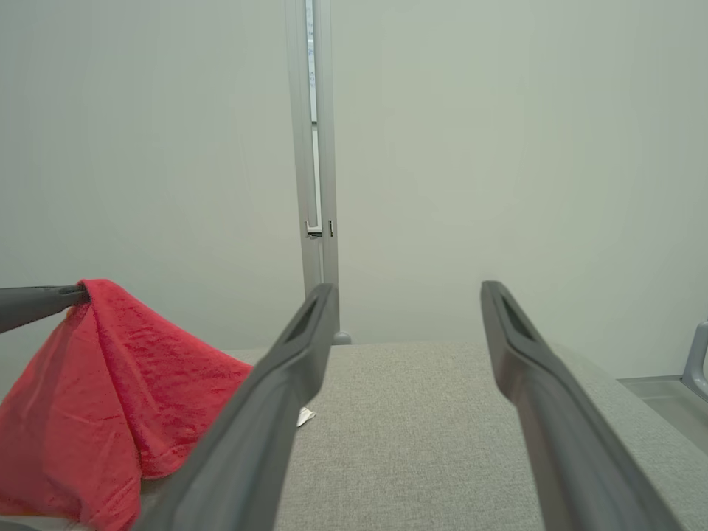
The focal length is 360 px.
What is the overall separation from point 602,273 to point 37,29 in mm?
1259

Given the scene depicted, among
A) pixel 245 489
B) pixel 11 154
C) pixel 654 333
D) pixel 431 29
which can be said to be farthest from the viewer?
pixel 654 333

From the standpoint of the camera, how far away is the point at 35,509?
0.243m

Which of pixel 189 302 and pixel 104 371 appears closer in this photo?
pixel 104 371

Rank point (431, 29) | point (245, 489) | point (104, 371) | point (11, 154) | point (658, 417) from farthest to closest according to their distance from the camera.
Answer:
point (11, 154), point (431, 29), point (658, 417), point (104, 371), point (245, 489)

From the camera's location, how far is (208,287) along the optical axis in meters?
0.818

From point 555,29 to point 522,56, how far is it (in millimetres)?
84

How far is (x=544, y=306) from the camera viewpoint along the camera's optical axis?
836mm

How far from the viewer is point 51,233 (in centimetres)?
78.5

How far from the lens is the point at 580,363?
0.487 m

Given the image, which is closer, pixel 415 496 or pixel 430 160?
pixel 415 496

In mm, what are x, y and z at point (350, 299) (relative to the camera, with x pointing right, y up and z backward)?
(-5, -77, -835)

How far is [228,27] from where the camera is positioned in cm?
68.3

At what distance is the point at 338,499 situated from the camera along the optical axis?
286 mm

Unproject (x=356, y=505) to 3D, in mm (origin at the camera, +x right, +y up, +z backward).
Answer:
(2, -186, -281)

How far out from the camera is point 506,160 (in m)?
0.745

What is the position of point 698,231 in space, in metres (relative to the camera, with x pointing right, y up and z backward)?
(0.836, 0.082, -0.777)

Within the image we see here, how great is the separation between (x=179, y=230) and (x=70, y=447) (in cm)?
59.5

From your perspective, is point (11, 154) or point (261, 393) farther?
point (11, 154)

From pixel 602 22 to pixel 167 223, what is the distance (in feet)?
3.203

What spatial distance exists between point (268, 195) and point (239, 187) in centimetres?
5.7

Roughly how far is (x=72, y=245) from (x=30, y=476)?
2.243ft

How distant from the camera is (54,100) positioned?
28.25 inches
